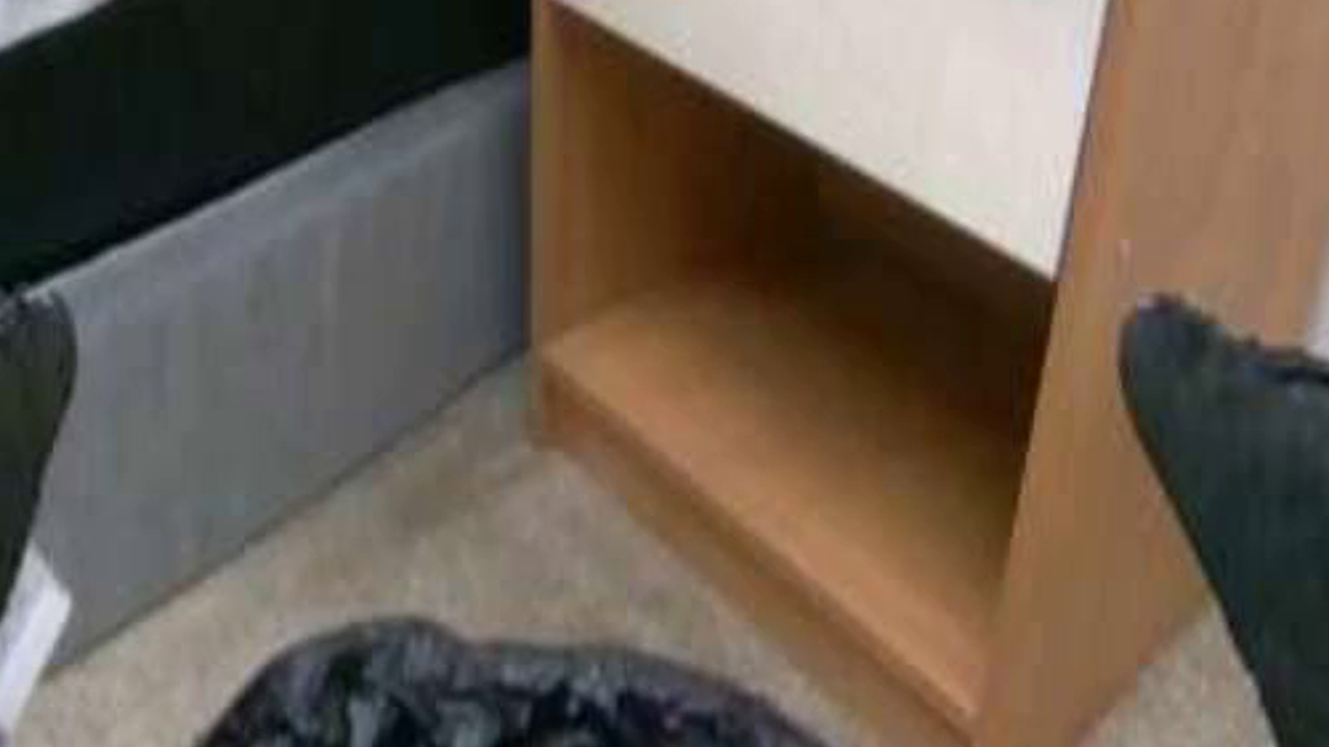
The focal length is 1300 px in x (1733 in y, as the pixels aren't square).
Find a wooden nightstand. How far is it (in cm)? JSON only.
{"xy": [966, 35], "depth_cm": 60.8}
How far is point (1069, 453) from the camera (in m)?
0.649
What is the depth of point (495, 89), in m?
0.951
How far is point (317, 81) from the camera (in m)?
0.865
